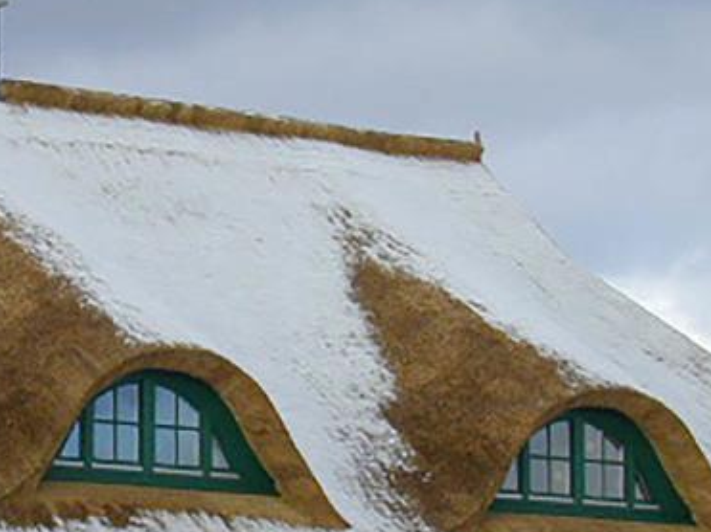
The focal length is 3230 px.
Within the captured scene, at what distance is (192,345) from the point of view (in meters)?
29.2

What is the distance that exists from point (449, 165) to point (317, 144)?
7.45 feet

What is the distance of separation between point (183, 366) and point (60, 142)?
575cm

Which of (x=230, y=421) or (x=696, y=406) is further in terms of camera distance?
(x=696, y=406)

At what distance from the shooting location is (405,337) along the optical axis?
109 feet

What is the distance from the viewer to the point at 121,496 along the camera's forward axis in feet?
94.5

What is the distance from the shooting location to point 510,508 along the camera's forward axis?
32067mm

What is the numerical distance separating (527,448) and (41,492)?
6.19 m

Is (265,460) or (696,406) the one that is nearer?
(265,460)

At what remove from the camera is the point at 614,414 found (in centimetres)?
3313

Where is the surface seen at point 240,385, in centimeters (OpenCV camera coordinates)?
(-106, 110, 2979)

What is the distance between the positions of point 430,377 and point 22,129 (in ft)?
17.9

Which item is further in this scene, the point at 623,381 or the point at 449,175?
the point at 449,175

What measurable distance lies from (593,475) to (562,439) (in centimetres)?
60

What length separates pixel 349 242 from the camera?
35.0 meters

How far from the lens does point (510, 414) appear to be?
31.3 m

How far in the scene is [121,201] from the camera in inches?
1331

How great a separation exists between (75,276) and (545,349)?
5299mm

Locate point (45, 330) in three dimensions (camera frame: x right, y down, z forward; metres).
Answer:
(-2.76, 0.57, 28.72)

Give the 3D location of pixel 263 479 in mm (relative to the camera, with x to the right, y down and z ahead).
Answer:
(-861, 2006, 30337)

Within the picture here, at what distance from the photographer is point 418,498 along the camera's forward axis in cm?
3107
